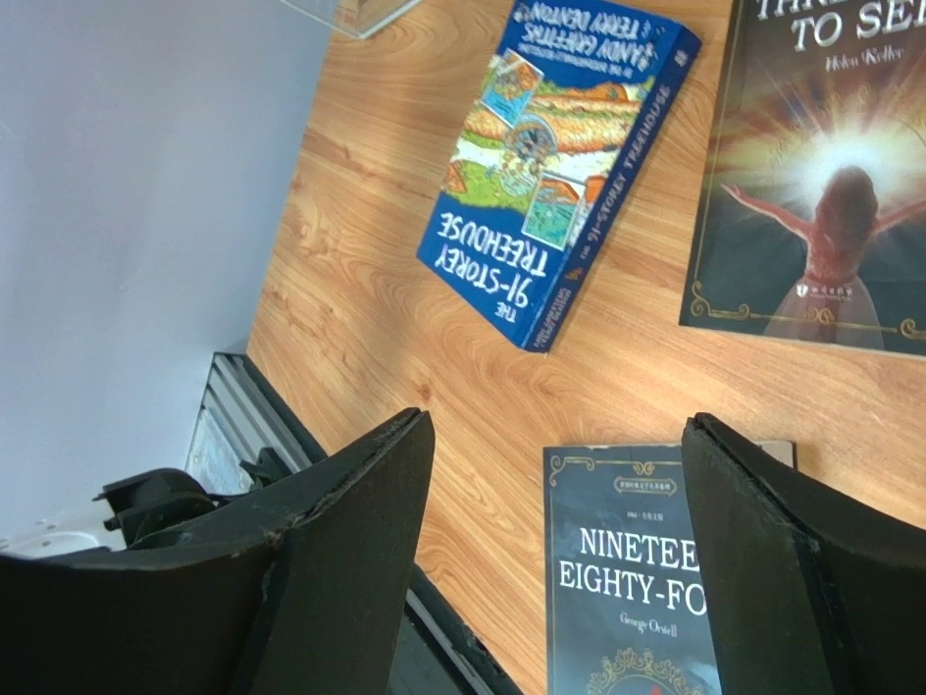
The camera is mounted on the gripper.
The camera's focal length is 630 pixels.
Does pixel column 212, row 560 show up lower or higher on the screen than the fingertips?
lower

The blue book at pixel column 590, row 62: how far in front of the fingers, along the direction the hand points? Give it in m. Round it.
0.27m

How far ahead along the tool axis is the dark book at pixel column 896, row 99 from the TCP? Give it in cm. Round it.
16cm

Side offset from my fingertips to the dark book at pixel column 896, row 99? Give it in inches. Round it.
right by 6in

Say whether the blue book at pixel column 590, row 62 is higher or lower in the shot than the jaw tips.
higher

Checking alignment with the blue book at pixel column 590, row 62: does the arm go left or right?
right

